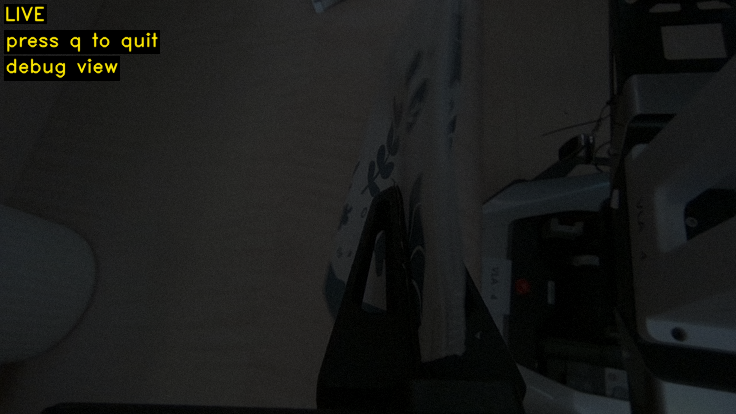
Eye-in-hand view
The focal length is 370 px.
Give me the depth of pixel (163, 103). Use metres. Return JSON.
{"result_m": 0.306}
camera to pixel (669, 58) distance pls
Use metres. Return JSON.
{"result_m": 0.416}
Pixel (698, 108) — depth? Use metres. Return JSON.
{"result_m": 0.277}
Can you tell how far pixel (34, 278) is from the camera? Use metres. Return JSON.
{"result_m": 0.220}
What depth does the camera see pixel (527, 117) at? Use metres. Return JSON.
{"result_m": 1.115}
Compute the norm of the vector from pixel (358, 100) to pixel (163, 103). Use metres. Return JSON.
{"result_m": 0.164}
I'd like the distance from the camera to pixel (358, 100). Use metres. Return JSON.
{"result_m": 0.276}
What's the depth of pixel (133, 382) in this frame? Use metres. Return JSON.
{"result_m": 0.230}
